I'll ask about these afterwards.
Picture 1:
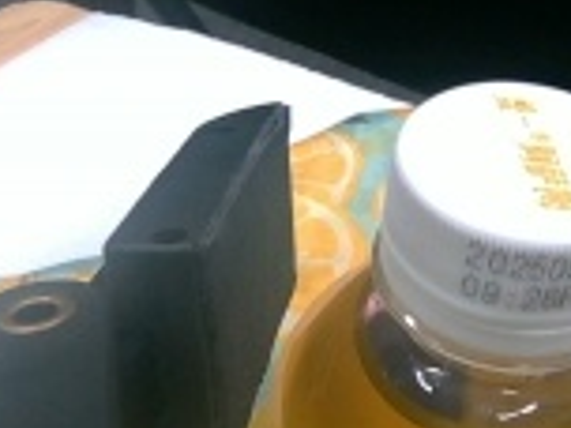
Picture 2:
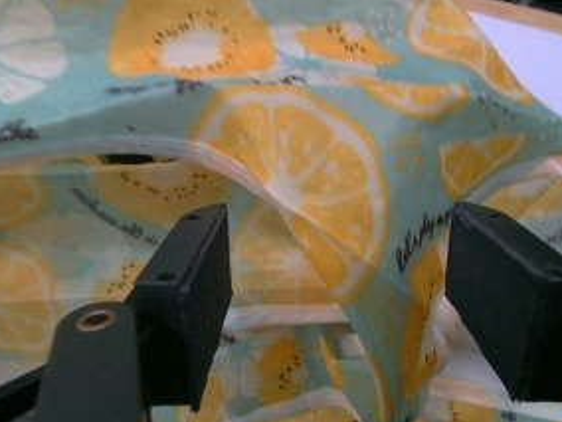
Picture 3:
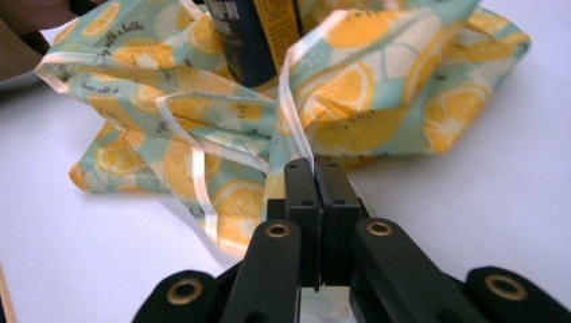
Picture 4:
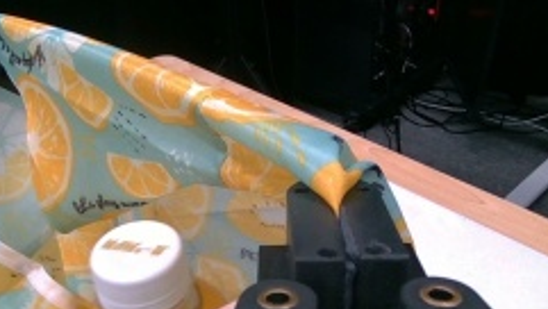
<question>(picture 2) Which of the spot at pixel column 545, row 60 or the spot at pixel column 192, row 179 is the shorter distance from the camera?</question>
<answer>The spot at pixel column 192, row 179</answer>
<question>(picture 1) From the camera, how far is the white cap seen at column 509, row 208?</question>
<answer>8.2 centimetres</answer>
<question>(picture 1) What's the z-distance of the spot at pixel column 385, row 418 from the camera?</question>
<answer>10.0 centimetres</answer>
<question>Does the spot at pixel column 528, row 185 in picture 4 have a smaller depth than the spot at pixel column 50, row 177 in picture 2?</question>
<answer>Nope</answer>
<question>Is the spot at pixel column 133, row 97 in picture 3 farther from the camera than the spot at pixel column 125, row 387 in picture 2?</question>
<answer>Yep</answer>
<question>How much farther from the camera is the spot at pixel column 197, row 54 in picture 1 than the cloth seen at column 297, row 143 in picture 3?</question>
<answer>30.6 centimetres</answer>
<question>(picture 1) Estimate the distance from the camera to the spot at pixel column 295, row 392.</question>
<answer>10.3 centimetres</answer>
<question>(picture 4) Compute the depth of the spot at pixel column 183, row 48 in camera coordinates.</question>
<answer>167.1 centimetres</answer>
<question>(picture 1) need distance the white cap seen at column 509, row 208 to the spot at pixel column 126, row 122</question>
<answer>31.9 centimetres</answer>
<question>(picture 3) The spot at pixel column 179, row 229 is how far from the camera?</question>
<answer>17.8 centimetres</answer>
